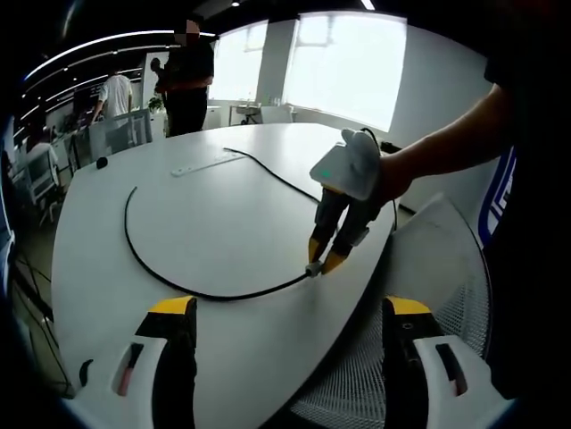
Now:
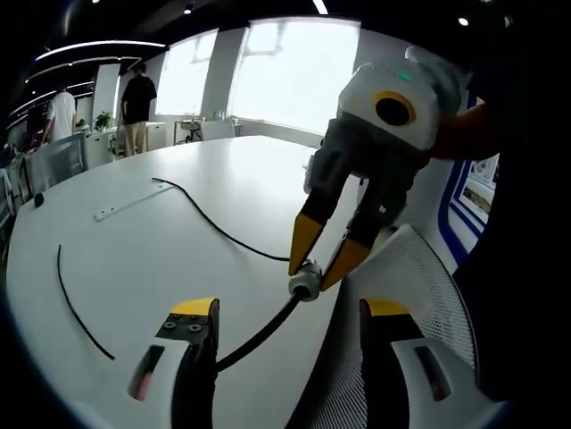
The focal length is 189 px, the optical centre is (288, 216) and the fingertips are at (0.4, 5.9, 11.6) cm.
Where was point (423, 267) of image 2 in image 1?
[456, 237]
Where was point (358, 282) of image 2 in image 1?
[401, 241]
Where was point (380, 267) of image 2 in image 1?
[420, 229]
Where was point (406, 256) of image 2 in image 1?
[442, 222]
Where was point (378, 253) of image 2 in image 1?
[419, 214]
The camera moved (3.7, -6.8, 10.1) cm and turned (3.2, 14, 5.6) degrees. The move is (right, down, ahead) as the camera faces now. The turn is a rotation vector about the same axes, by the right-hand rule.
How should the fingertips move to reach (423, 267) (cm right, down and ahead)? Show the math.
In image 1: (456, 237)
Lens distortion: too large to triangulate
Depth ≈ 20.6 cm
Right of the camera ≈ 18.8 cm
Down from the camera ≈ 7.1 cm
Offset = (right, down, depth) − fingertips = (18.8, 7.1, 20.6) − (0.4, 5.9, 11.6) = (18.4, 1.2, 9.0) cm
Between the fingers? no
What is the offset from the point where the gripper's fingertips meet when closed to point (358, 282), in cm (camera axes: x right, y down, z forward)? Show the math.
In image 1: (401, 241)
Lens distortion: too large to triangulate
Depth ≈ 31.8 cm
Right of the camera ≈ 13.0 cm
Down from the camera ≈ 12.3 cm
Offset = (right, down, depth) − fingertips = (13.0, 12.3, 31.8) − (0.4, 5.9, 11.6) = (12.6, 6.4, 20.2) cm
Between the fingers? no
